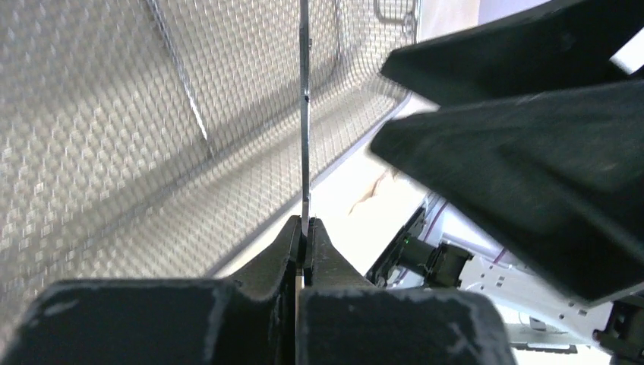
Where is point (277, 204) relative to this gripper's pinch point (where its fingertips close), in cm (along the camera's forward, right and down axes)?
(5.9, -2.1, -0.5)

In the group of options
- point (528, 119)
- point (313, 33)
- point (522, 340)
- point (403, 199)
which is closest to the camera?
point (528, 119)

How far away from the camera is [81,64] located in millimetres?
155

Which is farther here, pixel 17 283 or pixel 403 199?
pixel 403 199

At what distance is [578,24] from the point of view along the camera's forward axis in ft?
0.394

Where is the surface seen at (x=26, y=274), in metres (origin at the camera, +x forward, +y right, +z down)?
(0.165, -0.150, 0.046)

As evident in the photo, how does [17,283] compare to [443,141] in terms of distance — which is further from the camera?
[17,283]

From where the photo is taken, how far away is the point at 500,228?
10.1cm

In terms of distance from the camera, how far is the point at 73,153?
0.164 metres

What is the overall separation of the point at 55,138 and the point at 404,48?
0.168 metres

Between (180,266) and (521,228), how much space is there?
0.221 m

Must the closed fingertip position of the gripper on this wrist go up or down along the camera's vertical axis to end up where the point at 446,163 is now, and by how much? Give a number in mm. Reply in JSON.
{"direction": "up", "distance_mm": 23}

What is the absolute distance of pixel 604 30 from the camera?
0.120 meters

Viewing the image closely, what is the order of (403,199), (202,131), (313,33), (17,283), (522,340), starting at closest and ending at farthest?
(17,283) < (202,131) < (313,33) < (403,199) < (522,340)

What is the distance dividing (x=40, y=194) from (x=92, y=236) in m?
0.036

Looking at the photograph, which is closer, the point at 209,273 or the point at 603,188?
the point at 603,188

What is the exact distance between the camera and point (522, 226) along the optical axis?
0.101 meters

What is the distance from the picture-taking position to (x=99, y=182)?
178mm

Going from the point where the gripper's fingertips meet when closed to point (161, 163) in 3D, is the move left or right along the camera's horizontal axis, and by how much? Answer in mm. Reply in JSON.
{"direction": "left", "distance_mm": 93}

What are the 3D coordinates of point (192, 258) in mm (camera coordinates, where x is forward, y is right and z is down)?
(246, -97, 55)

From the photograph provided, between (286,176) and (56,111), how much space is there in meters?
0.131

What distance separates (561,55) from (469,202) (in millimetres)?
80

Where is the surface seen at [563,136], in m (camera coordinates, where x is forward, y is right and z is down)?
(0.080, 0.060, -0.012)

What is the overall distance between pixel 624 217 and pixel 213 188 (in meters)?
0.222

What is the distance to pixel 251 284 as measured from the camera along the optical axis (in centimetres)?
7.4

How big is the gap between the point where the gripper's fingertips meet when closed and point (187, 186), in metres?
0.113

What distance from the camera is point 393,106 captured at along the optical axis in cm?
29.1
